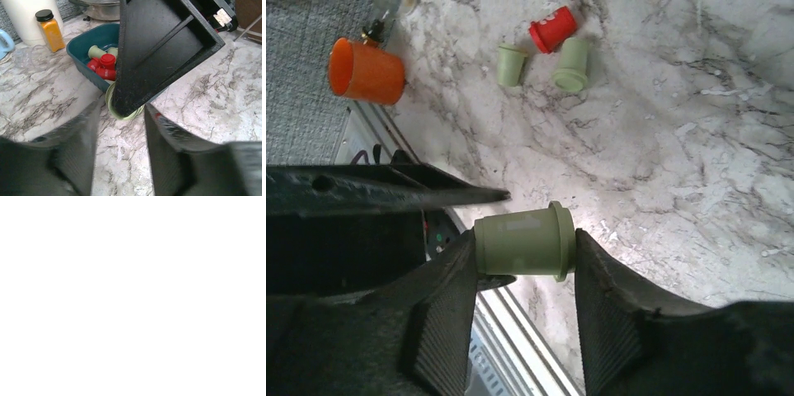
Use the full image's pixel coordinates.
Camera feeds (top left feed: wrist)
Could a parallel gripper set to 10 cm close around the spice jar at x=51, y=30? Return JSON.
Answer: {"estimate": true}
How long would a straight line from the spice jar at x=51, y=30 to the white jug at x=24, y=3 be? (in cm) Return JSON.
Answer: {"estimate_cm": 8.8}
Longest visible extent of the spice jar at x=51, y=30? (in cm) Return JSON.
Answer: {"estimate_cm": 10.9}
